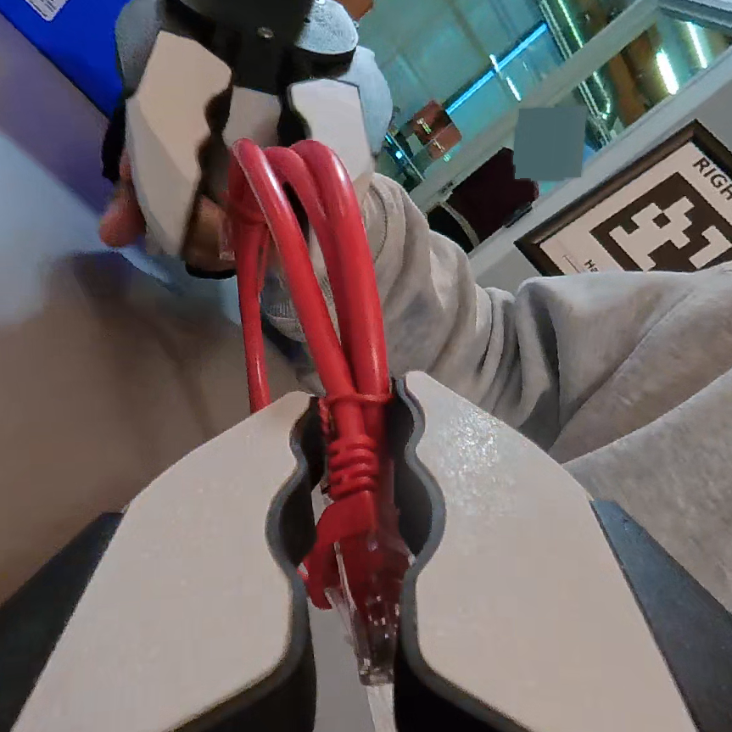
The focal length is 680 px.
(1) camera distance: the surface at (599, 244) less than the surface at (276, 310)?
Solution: no
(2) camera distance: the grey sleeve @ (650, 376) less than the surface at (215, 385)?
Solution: no
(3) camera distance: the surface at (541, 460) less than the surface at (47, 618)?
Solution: no
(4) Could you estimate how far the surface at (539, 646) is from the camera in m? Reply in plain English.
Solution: The surface at (539, 646) is at a depth of 0.072m.
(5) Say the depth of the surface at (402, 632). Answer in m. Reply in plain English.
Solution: Measured from the camera, the surface at (402, 632) is 0.074m away.
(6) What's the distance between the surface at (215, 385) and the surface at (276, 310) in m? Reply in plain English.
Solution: The distance from the surface at (215, 385) to the surface at (276, 310) is 0.086m.
